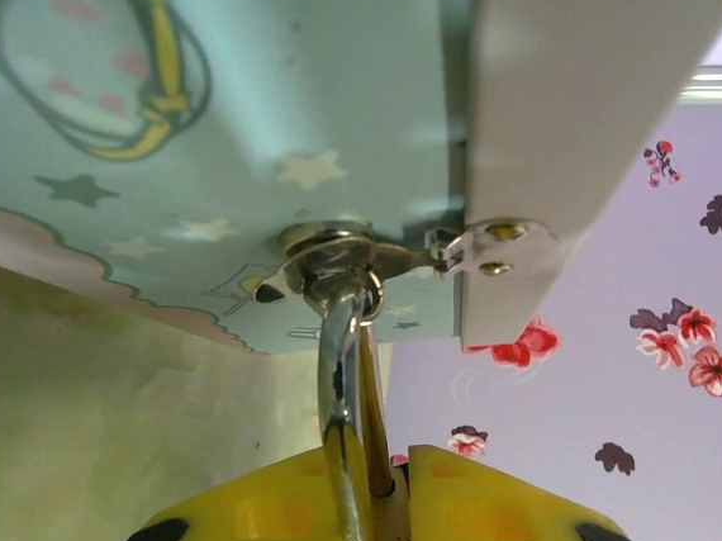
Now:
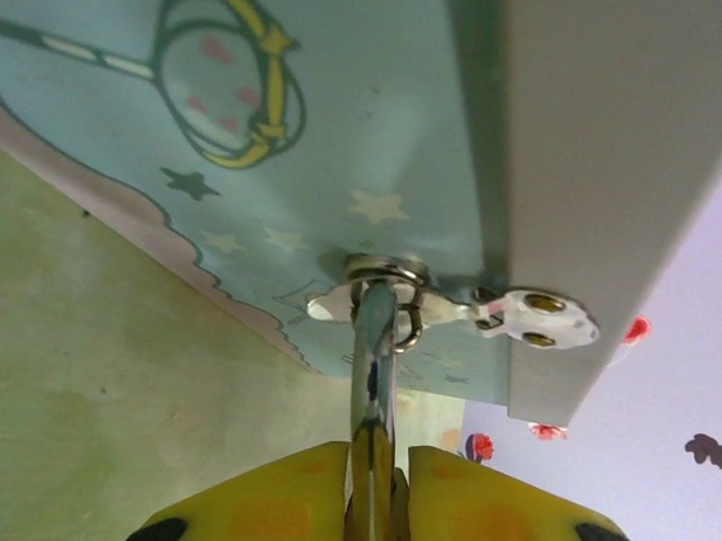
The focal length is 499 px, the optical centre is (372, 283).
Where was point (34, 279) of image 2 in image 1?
out of view
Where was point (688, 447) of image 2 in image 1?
[597, 457]
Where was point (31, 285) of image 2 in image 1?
out of view
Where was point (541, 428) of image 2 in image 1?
[460, 446]
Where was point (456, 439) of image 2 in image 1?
hidden
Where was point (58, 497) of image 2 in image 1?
out of view
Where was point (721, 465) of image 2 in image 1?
[628, 472]
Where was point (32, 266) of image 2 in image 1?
out of view
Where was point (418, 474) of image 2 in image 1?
on the gripper
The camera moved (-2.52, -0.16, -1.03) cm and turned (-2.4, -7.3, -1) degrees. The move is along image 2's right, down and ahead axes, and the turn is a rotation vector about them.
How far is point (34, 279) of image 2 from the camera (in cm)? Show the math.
Match in image 1: out of view, so can't triangulate
Estimated depth ≈ 6.5 cm
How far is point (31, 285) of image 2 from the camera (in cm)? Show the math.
Match in image 1: out of view, so can't triangulate
Estimated depth ≈ 6.5 cm
